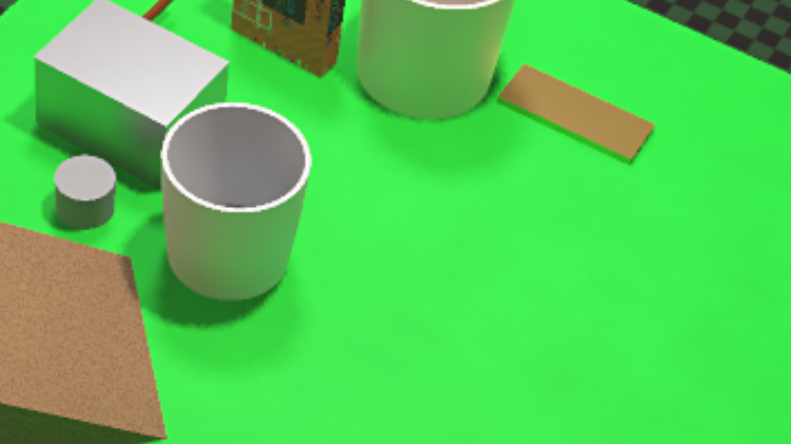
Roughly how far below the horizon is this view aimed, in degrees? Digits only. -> 48
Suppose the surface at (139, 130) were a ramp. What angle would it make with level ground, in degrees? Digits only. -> 90
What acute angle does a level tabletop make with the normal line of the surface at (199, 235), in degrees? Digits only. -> 3
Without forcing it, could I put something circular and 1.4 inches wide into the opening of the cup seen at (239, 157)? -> Yes.
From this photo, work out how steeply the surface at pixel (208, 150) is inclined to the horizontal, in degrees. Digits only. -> 87
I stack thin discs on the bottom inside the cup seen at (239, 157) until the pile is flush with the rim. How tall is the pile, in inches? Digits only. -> 2.9
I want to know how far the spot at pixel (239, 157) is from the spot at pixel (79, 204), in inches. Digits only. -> 3.6
